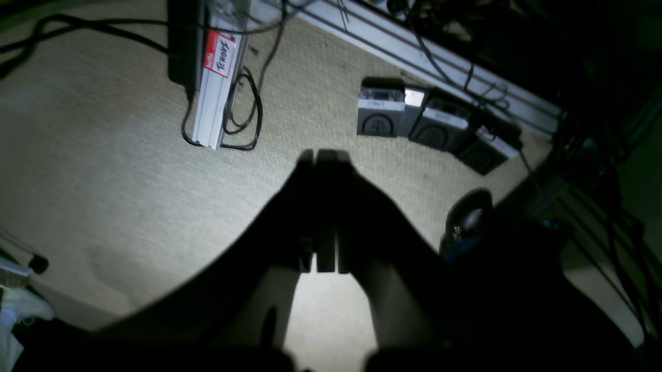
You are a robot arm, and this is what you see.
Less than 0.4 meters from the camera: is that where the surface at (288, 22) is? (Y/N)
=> N
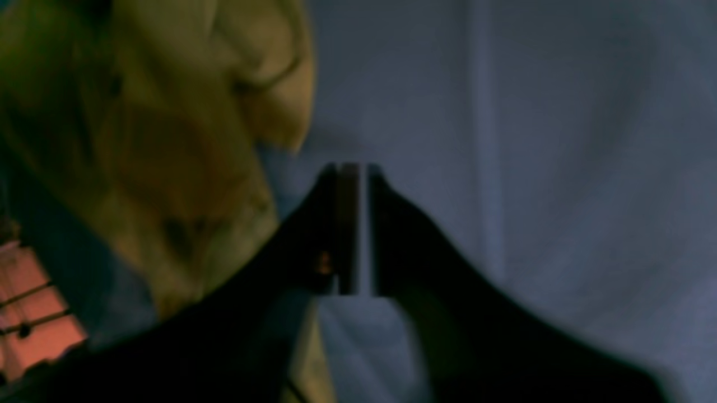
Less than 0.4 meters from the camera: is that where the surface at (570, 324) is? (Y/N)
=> Y
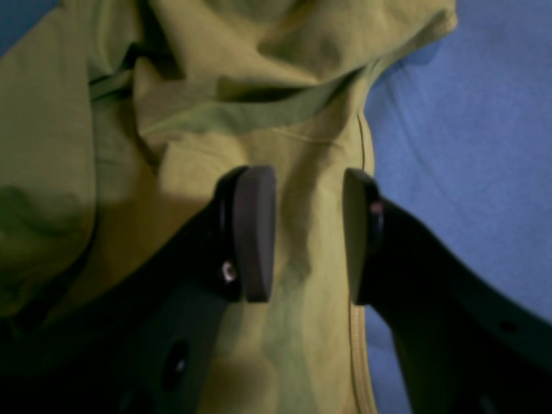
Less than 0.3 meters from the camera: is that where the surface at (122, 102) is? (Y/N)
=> Y
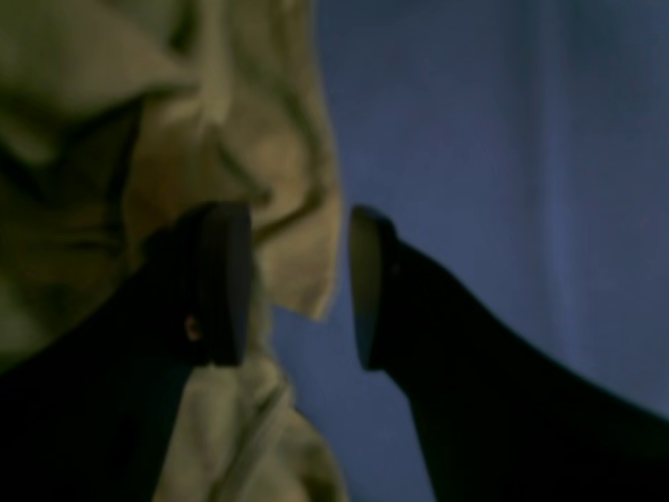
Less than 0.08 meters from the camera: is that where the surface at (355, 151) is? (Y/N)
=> N
